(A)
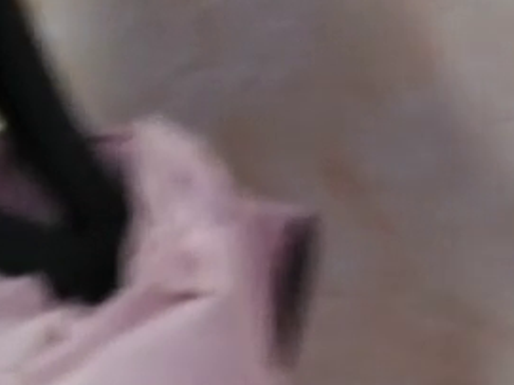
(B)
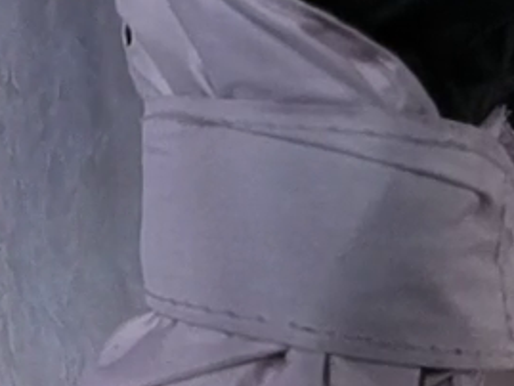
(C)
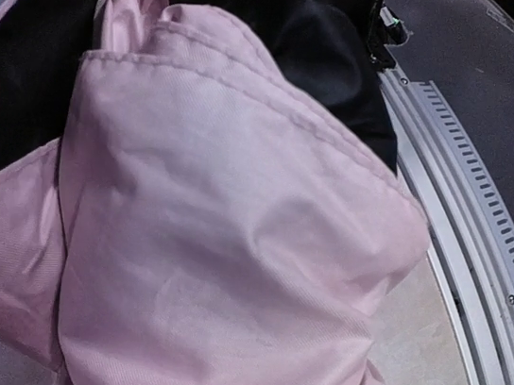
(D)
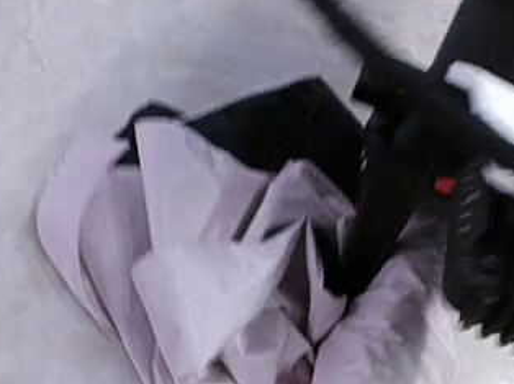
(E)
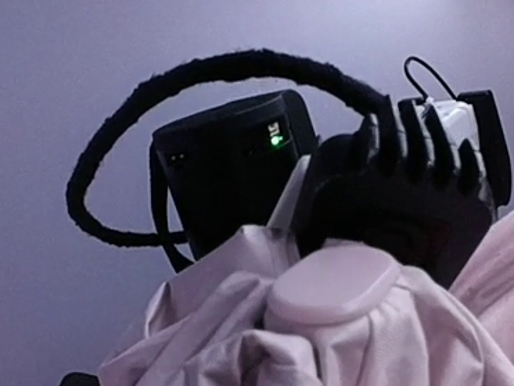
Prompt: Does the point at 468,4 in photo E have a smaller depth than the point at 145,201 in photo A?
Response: Nope

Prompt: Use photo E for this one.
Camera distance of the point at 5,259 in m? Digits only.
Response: 0.705

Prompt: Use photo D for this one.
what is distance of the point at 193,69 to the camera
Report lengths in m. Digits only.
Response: 0.387

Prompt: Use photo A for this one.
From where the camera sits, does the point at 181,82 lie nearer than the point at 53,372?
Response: Nope

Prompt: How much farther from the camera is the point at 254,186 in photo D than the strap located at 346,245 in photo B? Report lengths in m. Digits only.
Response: 0.162

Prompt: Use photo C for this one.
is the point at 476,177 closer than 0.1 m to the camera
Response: Nope

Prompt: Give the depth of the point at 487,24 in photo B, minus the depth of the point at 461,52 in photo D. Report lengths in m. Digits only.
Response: -0.120

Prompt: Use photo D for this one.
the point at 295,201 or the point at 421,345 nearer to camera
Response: point at 421,345

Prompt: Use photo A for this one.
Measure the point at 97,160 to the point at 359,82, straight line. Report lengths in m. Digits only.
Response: 0.123

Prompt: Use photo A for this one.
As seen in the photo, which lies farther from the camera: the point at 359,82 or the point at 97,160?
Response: point at 359,82

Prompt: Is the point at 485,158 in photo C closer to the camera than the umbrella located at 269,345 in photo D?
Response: Nope

